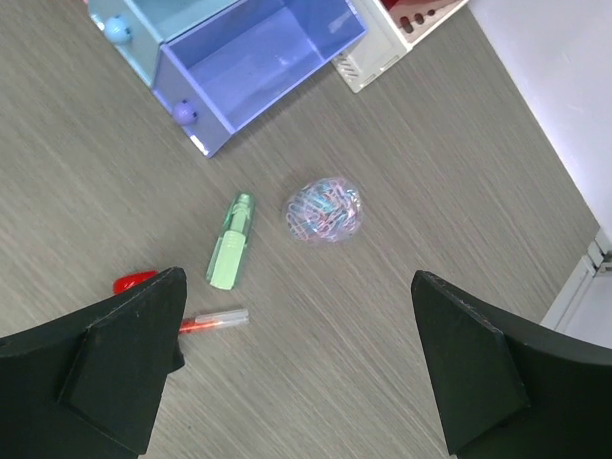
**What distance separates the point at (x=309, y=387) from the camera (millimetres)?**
approximately 359 mm

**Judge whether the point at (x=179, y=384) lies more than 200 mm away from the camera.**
yes

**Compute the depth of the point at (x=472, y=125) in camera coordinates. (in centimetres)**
approximately 48.4 cm

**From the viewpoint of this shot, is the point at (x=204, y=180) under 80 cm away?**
yes

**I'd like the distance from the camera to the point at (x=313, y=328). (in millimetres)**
approximately 366 mm

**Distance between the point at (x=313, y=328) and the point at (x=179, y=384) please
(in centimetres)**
approximately 12.5 cm

